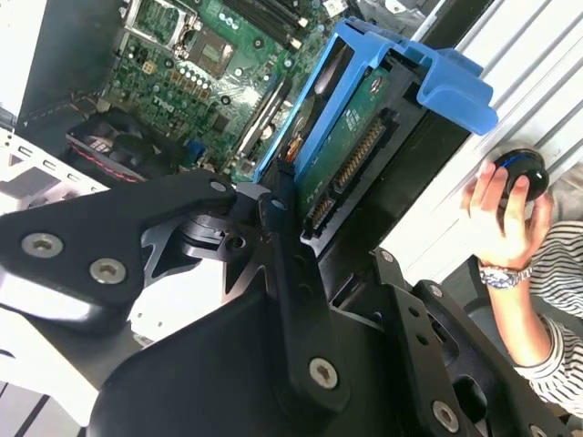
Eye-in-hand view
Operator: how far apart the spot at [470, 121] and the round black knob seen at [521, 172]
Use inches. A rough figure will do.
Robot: 15 inches.
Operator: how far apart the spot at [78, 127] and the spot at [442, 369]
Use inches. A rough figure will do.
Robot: 14 inches.
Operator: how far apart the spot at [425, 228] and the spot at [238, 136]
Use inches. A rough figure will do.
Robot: 12 inches.
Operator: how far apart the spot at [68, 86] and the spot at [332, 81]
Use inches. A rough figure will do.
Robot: 12 inches.
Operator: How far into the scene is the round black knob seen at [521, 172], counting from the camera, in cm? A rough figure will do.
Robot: 41 centimeters.
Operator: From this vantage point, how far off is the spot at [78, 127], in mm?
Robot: 327 millimeters.
